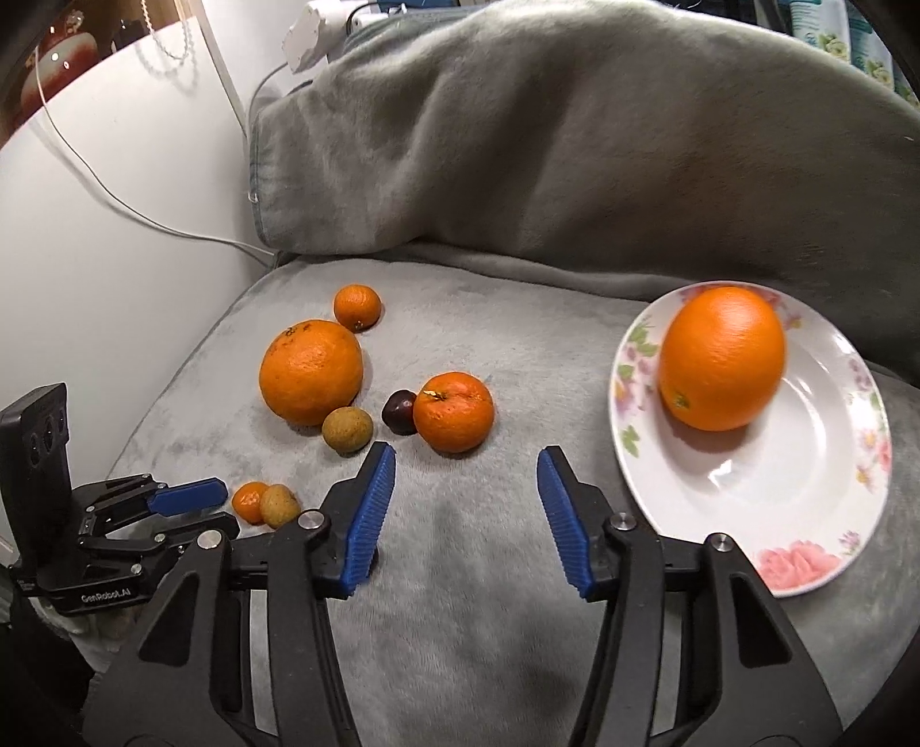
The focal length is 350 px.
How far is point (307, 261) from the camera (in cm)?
36.8
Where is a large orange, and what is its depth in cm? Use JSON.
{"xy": [310, 371], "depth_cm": 19.0}
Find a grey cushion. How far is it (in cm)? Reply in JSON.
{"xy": [545, 143], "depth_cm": 18.7}
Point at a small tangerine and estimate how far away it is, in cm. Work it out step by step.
Position in the image: (356, 307)
Edge pixels: (339, 289), (375, 325)
Apparent span = sqrt((375 - 339)^2 + (325 - 289)^2) = 51 px
Real span ≈ 3.9 cm
Distance = focal length * real span / apparent span = 350 * 3.9 / 51 = 26.8 cm
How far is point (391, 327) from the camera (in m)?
0.26
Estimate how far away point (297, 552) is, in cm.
6.2
